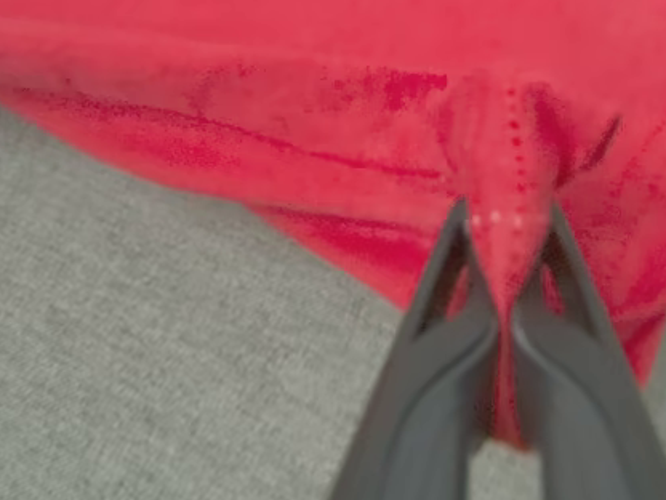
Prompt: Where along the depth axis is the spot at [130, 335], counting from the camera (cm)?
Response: In this image, the depth of the spot at [130, 335] is roughly 17.4 centimetres.

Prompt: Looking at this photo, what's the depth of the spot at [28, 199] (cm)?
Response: The spot at [28, 199] has a depth from the camera of 19.2 centimetres.

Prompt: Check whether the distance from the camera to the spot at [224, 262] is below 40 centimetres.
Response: yes

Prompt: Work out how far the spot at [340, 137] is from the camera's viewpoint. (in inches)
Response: The camera sees the spot at [340, 137] at a depth of 6.5 inches.

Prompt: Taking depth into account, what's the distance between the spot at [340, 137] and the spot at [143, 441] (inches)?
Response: The Euclidean distance from the spot at [340, 137] to the spot at [143, 441] measures 2.8 inches.

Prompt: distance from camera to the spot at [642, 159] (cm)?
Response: The spot at [642, 159] lies at roughly 14.2 centimetres from the camera.

